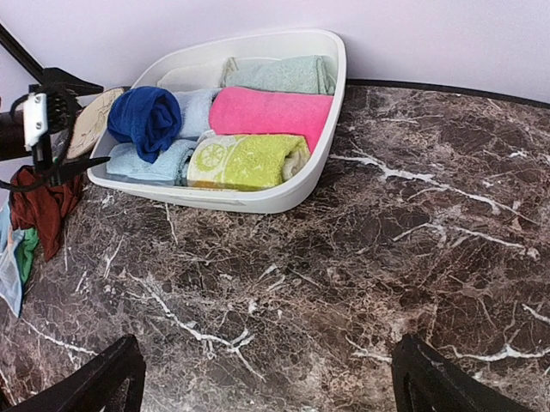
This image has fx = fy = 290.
In the real scene, the point at <50, 172> and the point at <361, 221> are separated by 34.6 cm, point to point.
From the viewpoint of this photo, the point at <382, 107> is 35.3 cm away.
Seen from the camera, the point at <452, 118> lies at a depth of 31.2 cm.
Seen from the camera, the point at <91, 354> lies at a depth of 32.4 cm.
